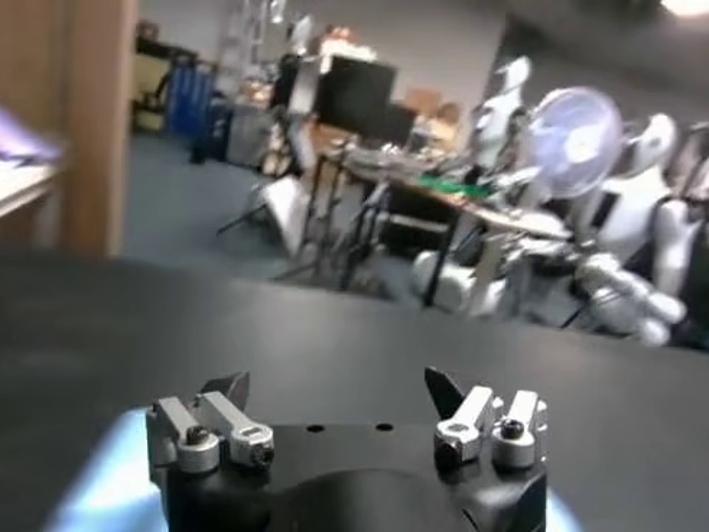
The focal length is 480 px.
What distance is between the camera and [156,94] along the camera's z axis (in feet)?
22.435

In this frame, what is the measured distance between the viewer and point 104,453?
10.80 inches

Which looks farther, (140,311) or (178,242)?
(178,242)

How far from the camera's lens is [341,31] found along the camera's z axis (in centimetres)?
672.4

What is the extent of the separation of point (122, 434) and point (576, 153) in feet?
5.393

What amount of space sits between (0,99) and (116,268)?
0.936 m

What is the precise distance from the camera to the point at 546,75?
265.28 inches

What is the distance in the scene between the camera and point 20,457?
0.254m

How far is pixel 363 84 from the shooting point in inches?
82.61

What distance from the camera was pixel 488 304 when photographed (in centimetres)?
301.8

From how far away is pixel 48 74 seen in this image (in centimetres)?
112.4

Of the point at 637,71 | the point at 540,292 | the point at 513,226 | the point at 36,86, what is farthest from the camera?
the point at 637,71

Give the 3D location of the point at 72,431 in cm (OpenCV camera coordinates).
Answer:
(-17.6, 10.4, 28.3)

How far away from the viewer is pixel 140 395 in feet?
1.089

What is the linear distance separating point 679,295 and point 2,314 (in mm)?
2027

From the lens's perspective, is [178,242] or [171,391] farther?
[178,242]

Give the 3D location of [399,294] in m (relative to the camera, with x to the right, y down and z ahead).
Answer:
(0.281, 0.182, 3.088)

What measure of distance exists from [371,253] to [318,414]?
3434 millimetres

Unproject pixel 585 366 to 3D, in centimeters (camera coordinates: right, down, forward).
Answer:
(28.4, 12.4, 60.3)

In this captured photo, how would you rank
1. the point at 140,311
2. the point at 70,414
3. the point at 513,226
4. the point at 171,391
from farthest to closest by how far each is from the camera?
the point at 513,226, the point at 140,311, the point at 171,391, the point at 70,414

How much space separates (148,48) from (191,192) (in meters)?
3.996

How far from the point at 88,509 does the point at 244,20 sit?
24.782 feet

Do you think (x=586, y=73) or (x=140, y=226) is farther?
(x=586, y=73)
